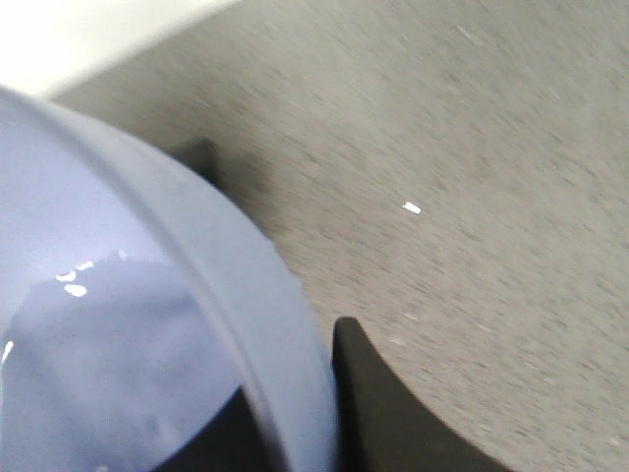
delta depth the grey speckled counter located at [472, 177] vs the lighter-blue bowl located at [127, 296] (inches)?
6.1 inches

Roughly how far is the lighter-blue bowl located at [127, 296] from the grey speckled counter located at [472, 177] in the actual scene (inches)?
9.1 inches

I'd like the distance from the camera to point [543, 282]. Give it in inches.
11.4 inches

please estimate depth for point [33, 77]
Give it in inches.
16.5 inches

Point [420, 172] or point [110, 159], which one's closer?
point [110, 159]

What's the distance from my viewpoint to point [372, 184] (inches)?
13.2 inches

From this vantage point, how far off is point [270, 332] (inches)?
3.2 inches

